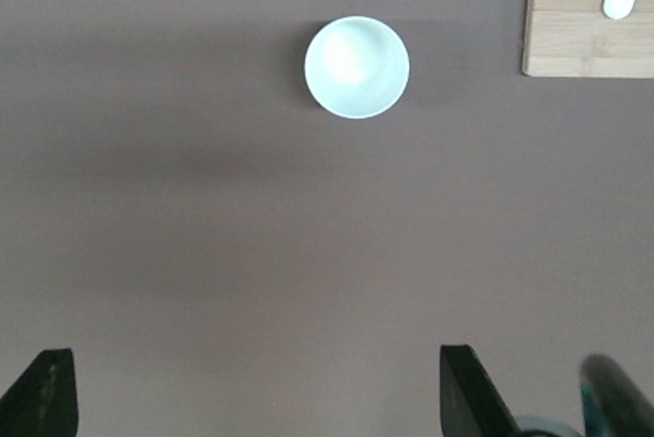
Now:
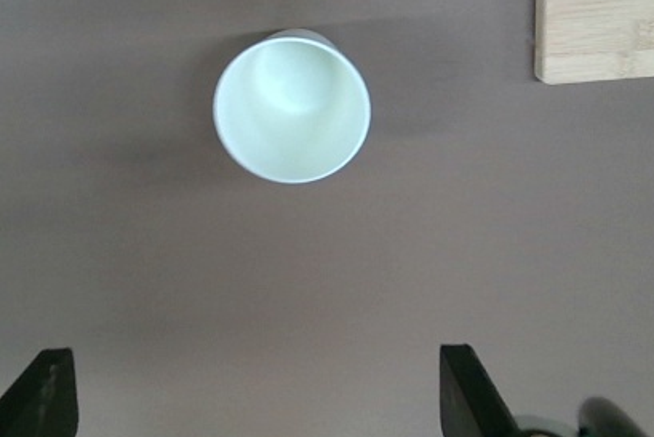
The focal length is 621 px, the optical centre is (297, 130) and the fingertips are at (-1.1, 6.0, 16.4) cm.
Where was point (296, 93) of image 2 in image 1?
[357, 61]
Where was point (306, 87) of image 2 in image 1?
[364, 57]
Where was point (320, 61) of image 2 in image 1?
[376, 40]
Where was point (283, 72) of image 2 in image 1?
[350, 44]
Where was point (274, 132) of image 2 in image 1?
[338, 82]
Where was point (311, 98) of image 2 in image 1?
[366, 65]
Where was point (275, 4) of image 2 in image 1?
[346, 2]
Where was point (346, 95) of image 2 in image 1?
[391, 64]
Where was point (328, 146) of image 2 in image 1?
[377, 95]
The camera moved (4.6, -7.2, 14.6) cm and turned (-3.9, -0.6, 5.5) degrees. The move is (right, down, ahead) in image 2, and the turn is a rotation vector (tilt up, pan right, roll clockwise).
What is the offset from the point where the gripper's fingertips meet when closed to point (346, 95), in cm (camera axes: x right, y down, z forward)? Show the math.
Match in image 1: (391, 64)
Lens distortion: small
Without the rotation = (391, 64) rotated by (3.9, 0.6, -5.5) degrees = (390, 12)
Shift in y = 12 - 95 = -83 px
Pixels from centre = 12 - 130 = -118 px
Depth = (focal length * move down - pixels from centre * move ahead) / shift = (621 * (-7.2) - (-118) * 14.6) / (-83) = (-4471.2 - (-1722.8)) / (-83) = -2748.4 / (-83) = 33.1 cm
Right of the camera = (x - centre x) * depth / focal length = (346 - 297) * 33.1 / 621 = 2.6 cm
Down from the camera = (y - centre y) * depth / focal length = (95 - 130) * 33.1 / 621 = -1.9 cm
Offset = (right, down, depth) - fingertips = (2.6, -1.9, 33.1) - (-1.1, 6.0, 16.4) = (3.7, -7.9, 16.7) cm
Between the fingers? no
